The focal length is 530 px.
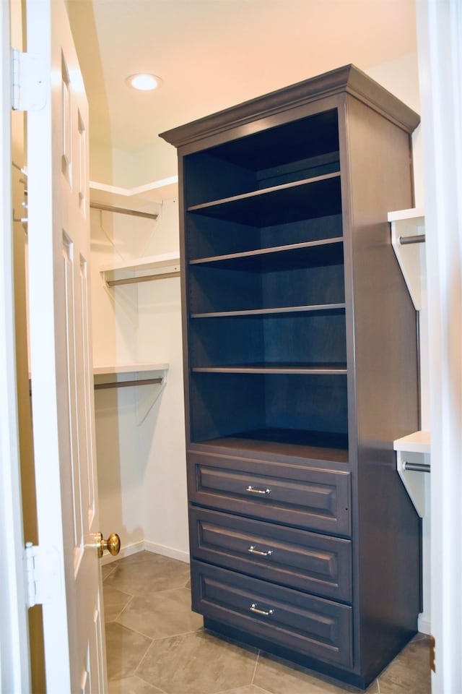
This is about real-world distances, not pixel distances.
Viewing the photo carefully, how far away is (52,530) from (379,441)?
1.47 m

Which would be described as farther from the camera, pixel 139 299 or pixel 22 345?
pixel 139 299

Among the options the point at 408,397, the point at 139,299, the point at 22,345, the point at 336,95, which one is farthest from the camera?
the point at 139,299

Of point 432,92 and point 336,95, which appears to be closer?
point 432,92

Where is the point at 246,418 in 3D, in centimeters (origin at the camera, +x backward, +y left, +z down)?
(-266, -8, 36)

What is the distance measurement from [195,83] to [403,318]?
1.46 metres

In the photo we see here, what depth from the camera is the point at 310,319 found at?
8.40 feet

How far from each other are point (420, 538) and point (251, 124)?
75.0 inches

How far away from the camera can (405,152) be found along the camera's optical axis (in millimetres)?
2279

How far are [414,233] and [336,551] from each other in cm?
133

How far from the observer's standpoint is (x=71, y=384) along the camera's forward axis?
1.03 metres

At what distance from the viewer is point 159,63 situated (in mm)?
2277

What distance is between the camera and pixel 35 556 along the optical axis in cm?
79

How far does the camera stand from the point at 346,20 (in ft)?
6.51

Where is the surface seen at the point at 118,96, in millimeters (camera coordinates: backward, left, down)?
(-2584, 547, -1219)

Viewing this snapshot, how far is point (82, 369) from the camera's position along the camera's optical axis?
1.22 metres

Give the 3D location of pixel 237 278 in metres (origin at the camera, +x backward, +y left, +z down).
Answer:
(-2.64, -0.03, -0.34)

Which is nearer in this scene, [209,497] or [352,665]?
[352,665]

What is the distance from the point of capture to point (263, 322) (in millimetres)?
2748

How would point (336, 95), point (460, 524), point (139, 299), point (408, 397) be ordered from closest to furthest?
point (460, 524), point (336, 95), point (408, 397), point (139, 299)

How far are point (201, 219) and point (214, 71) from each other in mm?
652

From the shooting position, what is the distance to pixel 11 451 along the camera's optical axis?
0.75m

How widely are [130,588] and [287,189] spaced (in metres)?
2.24
